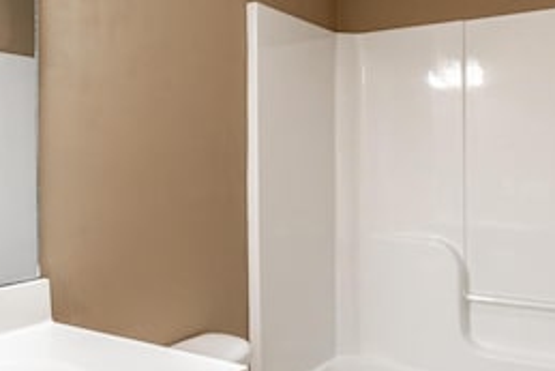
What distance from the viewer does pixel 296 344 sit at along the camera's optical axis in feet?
8.14

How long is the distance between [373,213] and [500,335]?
66cm

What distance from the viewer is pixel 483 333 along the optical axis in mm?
2680

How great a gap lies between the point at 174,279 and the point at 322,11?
1.47 meters

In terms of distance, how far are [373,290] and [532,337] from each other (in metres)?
0.60

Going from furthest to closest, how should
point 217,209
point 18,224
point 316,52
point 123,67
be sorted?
point 316,52, point 217,209, point 123,67, point 18,224

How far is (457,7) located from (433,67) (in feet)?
0.83

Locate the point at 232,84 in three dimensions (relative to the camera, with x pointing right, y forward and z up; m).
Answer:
(-0.16, 2.11, 0.34)

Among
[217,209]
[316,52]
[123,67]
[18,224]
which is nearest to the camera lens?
[18,224]

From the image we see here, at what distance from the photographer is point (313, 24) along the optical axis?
2.67 meters

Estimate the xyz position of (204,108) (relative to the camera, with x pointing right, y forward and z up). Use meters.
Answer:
(-0.24, 1.98, 0.24)

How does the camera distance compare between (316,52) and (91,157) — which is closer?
(91,157)

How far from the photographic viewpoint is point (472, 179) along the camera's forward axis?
2.68 m

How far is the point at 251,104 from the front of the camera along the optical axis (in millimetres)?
2198

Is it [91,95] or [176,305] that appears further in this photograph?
[176,305]

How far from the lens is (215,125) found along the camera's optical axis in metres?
2.03

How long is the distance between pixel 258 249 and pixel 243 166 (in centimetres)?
29

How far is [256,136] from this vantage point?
220cm

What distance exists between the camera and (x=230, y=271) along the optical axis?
2125 mm

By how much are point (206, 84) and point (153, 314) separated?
72cm

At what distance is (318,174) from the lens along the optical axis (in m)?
2.65

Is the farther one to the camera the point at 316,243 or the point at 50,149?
the point at 316,243

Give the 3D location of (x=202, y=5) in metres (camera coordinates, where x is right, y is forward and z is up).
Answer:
(-0.24, 1.96, 0.56)
